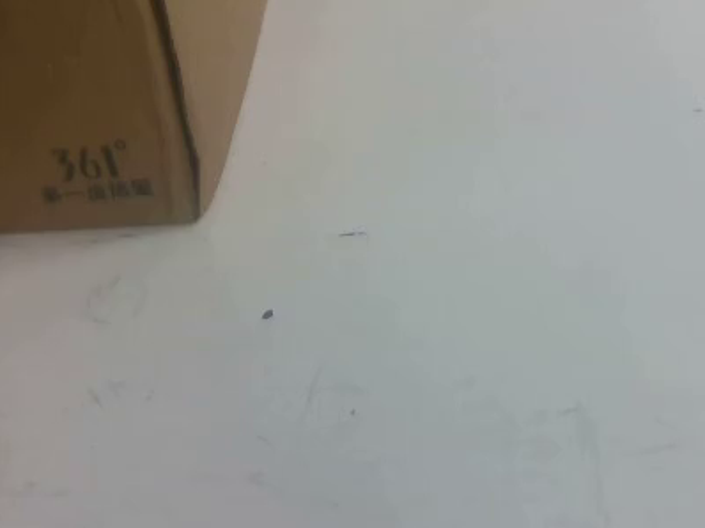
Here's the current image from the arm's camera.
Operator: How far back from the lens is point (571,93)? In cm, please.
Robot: 43.1 centimetres.
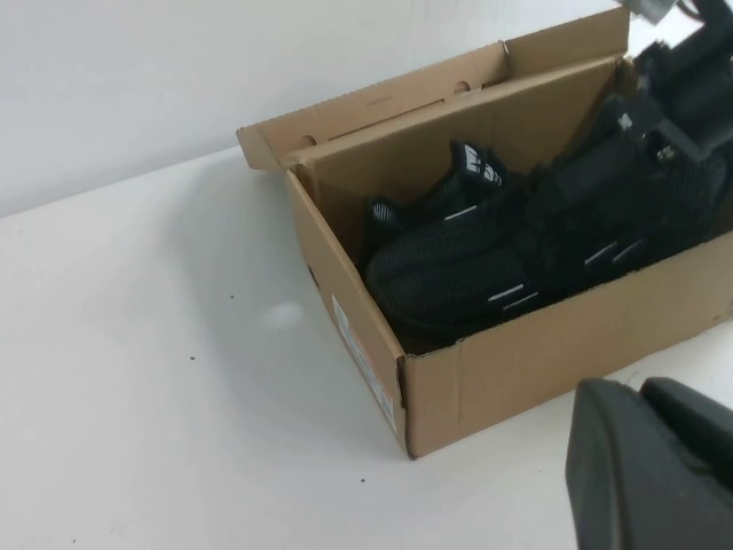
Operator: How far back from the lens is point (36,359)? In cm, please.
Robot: 59.7 centimetres.
